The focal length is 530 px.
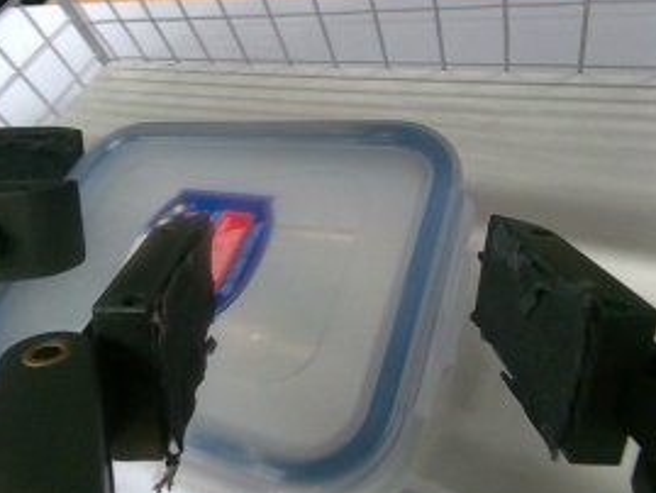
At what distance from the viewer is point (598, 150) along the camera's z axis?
7.07 inches

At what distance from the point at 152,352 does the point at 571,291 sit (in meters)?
0.058

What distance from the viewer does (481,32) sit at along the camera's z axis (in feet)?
0.775

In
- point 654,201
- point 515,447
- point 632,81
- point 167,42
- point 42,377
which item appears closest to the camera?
point 42,377

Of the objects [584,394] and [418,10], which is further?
[418,10]

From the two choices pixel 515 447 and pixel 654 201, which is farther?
pixel 654 201

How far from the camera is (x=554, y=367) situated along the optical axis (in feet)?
0.263

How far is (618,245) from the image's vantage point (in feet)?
0.521

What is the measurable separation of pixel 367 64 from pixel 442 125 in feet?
0.190

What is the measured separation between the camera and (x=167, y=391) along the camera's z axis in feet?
0.238

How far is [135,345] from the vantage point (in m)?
0.069

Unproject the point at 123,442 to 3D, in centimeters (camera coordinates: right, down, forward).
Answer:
(-2.9, 2.7, 7.3)

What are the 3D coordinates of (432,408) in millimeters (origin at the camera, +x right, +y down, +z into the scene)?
(28, 44, 147)

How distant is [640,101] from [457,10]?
10.0cm

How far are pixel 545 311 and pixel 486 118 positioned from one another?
13.6 centimetres

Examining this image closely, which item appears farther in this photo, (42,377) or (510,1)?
(510,1)

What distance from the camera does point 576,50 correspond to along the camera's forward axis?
0.700 ft

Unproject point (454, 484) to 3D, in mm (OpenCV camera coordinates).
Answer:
(32, 60, 137)

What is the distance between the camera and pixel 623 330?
71mm

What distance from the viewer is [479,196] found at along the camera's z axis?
0.597 ft

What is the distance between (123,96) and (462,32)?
18.3 cm

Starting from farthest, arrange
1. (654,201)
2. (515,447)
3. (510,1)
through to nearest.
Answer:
(510,1)
(654,201)
(515,447)

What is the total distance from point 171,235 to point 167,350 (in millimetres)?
25
